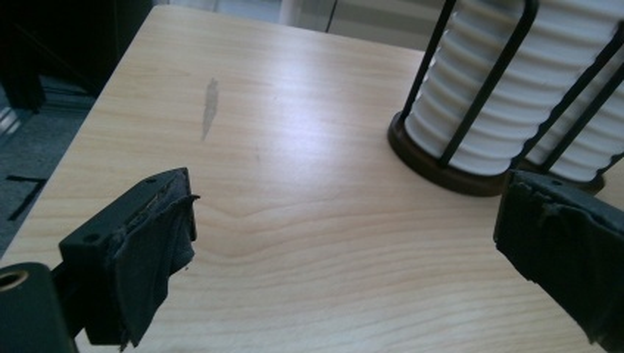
nearer item, pixel x=545, y=237 vs pixel x=325, y=37	Pixel x=545, y=237.
pixel x=144, y=190 camera range	0.08 m.
line length pixel x=144, y=190 to pixel x=545, y=237	0.10 m.
which farther pixel x=268, y=328 or pixel x=489, y=241	Pixel x=489, y=241.
estimated depth of pixel x=356, y=196	0.20 m.
pixel x=16, y=56 camera distance	1.11 m.
spatial distance pixel x=489, y=241 to pixel x=356, y=196	0.09 m.
Euclidean pixel x=325, y=37–pixel x=16, y=56	1.26 m.
